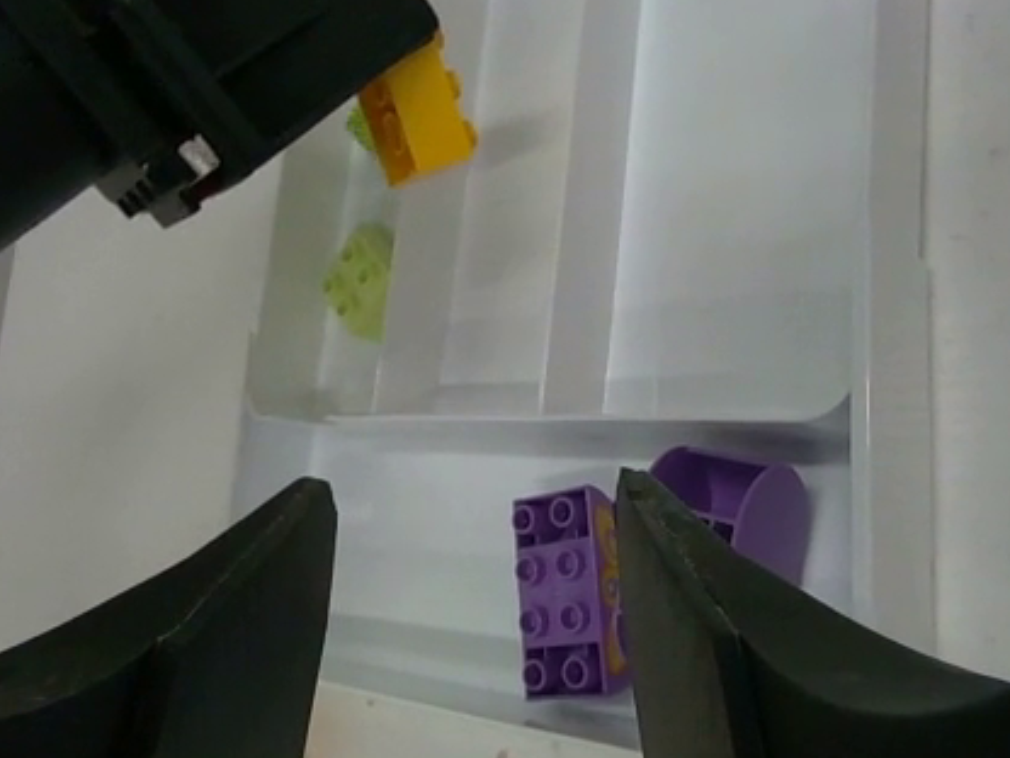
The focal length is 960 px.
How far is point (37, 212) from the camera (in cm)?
24.3
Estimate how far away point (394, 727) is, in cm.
36.3
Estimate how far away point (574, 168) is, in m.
0.316
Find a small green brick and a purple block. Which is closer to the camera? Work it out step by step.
Small green brick: pixel (360, 273), depth: about 38.8 cm
Purple block: pixel (564, 533), depth: about 30.2 cm
Depths: 30.2 < 38.8
Closer to the camera: purple block
